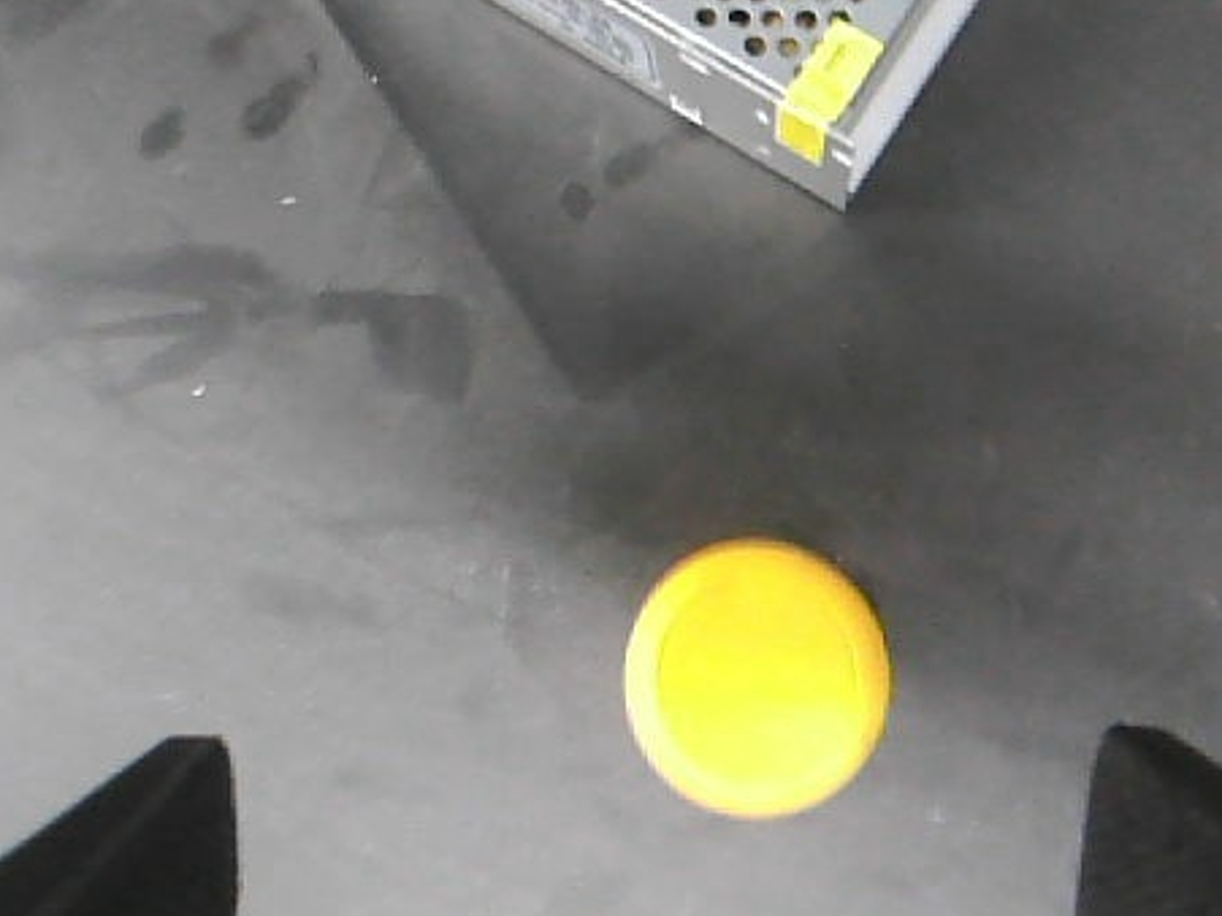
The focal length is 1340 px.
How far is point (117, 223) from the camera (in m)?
0.29
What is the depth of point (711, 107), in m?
0.27
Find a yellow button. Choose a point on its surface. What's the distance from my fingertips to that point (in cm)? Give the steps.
Where the fingertips would meet: at (664, 829), depth ≈ 12.0 cm
Yellow button: at (757, 649), depth ≈ 19.8 cm
Forward = object depth - fingertip depth = 19.8 - 12.0 = 7.8 cm
Right of the fingertips ≈ 1.4 cm
Down from the fingertips ≈ -0.7 cm
Distance = √(forward² + right² + down²) = √(7.8² + 1.4² + (-0.7)²) = 8.0 cm
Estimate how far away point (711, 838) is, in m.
0.27
